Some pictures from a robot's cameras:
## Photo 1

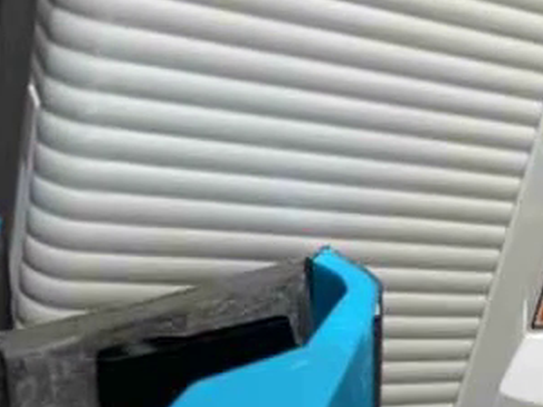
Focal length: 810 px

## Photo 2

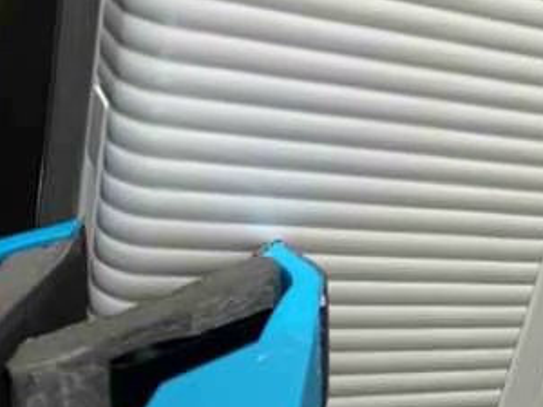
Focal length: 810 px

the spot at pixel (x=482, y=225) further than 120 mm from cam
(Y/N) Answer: Y
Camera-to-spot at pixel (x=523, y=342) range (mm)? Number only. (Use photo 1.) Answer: 222
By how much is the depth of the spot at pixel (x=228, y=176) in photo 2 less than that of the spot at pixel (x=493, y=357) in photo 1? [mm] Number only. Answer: 39
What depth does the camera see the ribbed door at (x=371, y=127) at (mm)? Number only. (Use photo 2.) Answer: 184
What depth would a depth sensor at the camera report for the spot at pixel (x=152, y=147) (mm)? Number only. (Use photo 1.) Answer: 169
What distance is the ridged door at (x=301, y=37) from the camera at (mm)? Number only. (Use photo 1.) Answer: 169
